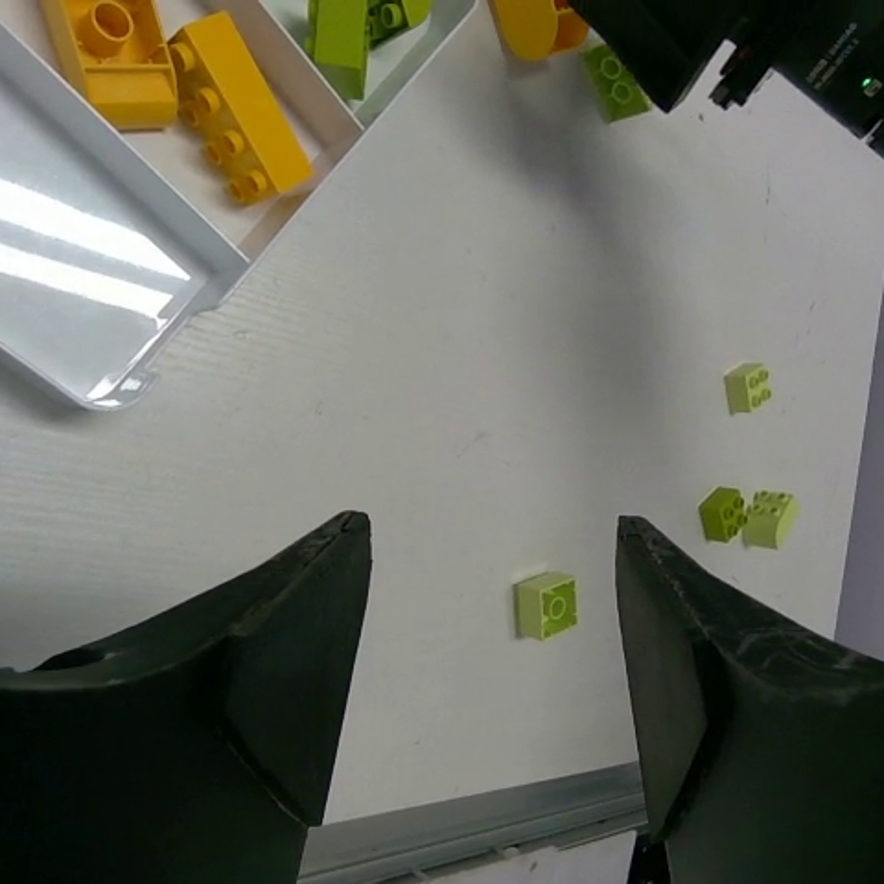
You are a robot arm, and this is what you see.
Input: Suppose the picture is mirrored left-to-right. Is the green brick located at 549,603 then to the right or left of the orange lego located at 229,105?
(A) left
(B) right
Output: (A) left
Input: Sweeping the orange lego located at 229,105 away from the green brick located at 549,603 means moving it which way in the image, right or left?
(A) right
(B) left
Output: (B) left
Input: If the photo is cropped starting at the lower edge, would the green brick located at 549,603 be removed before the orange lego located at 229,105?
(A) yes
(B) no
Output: (A) yes
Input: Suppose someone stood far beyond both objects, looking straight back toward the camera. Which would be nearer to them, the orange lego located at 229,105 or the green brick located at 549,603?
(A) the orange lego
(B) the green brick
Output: (B) the green brick
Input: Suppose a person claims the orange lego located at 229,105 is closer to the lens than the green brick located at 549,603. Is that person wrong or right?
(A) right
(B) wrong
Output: (A) right
